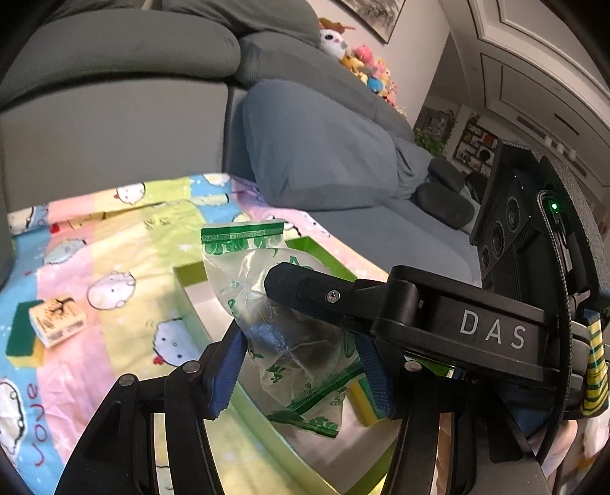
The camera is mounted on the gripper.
Q: Which lies at a shorter distance from the camera: the spot at pixel [125, 285] or the spot at pixel [332, 176]?
A: Going with the spot at pixel [125, 285].
Q: I'm trying to figure out if the spot at pixel [147, 390] or the spot at pixel [345, 88] is closer to the camera. Which?
A: The spot at pixel [147, 390] is closer.
Q: Let me know the depth of the spot at pixel [196, 369]. In centimetres, please.
A: Roughly 7.3 cm.
Q: How far does the camera sit from the spot at pixel [480, 254] in centimetres?
A: Somewhere near 13.0 cm.
Q: Estimate the distance from the camera to the spot at pixel [312, 460]. In centimetres, please.
A: It's roughly 16.3 cm from the lens.
